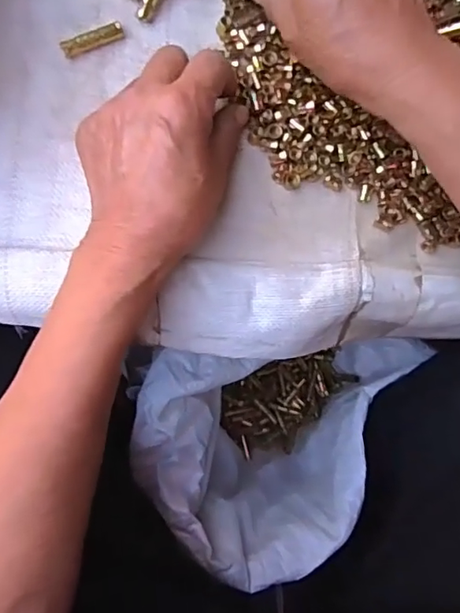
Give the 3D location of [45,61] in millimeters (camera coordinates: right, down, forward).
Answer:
(-114, -152, 333)

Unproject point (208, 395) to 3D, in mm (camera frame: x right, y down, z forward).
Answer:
(-21, 89, 533)

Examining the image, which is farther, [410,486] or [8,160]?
[410,486]

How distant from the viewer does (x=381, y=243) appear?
34.8 cm

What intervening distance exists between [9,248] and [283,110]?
0.617 feet

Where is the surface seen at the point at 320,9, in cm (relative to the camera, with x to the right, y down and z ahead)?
(4.8, -15.7, 27.8)

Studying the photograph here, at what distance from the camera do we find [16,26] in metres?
0.332

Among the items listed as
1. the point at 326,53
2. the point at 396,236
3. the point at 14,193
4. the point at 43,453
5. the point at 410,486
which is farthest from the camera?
the point at 410,486

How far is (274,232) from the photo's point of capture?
13.16 inches

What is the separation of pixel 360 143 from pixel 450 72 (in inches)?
3.04

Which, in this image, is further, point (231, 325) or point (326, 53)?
point (231, 325)

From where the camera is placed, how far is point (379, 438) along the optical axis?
49.8 centimetres

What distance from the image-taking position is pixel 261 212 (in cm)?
33.3

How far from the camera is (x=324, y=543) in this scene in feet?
1.587

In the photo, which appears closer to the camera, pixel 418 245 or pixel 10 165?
pixel 10 165

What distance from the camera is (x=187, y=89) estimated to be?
27.6 cm

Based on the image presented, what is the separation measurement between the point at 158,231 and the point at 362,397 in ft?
1.092

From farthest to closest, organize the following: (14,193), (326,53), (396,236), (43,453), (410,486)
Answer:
(410,486)
(396,236)
(14,193)
(326,53)
(43,453)

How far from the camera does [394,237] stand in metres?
0.352

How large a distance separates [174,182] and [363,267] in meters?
0.137

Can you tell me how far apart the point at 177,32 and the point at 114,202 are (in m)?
0.137

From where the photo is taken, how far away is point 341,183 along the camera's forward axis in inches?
13.40
